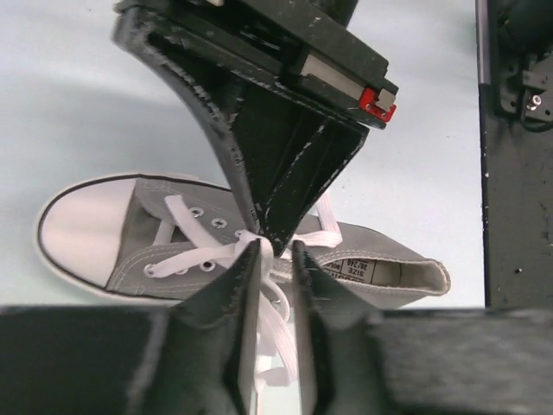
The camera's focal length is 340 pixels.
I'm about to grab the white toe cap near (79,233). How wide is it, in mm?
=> ~47 millimetres
